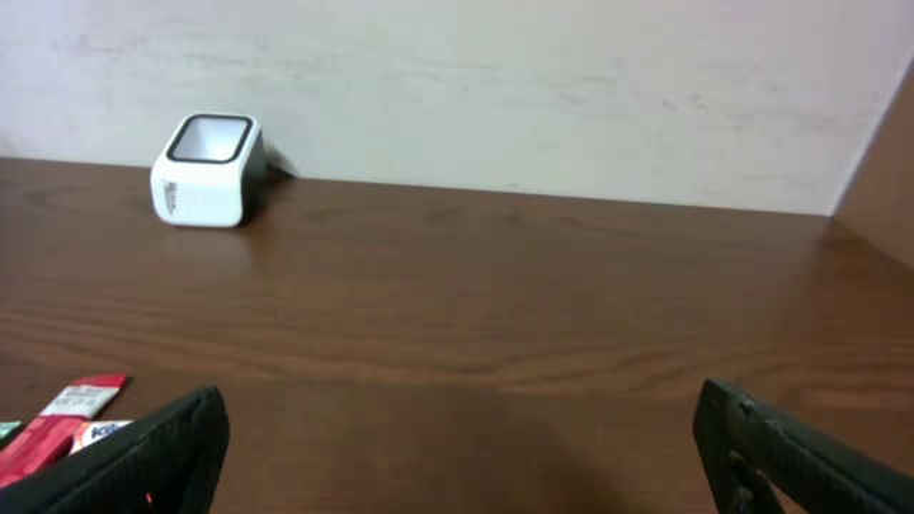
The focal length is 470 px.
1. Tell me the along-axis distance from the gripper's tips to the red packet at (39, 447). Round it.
11cm
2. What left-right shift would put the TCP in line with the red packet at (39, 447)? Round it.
22cm left
